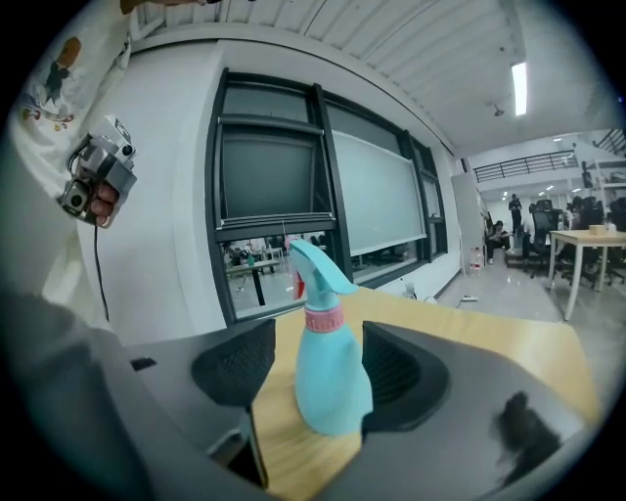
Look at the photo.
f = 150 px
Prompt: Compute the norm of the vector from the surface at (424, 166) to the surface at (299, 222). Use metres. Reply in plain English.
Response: Roughly 2.82 m in a straight line.

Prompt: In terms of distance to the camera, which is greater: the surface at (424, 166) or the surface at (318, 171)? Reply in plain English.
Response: It's the surface at (424, 166).

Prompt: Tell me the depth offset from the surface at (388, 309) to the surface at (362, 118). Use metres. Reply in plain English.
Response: The surface at (362, 118) is farther by 1.23 m.

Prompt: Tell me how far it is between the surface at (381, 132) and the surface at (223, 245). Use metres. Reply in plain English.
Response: roughly 2.51 m

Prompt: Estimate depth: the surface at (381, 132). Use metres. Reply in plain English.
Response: The surface at (381, 132) sits about 1.76 m away.

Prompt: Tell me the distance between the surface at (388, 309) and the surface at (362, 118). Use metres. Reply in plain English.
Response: Best guess: 2.35 m.

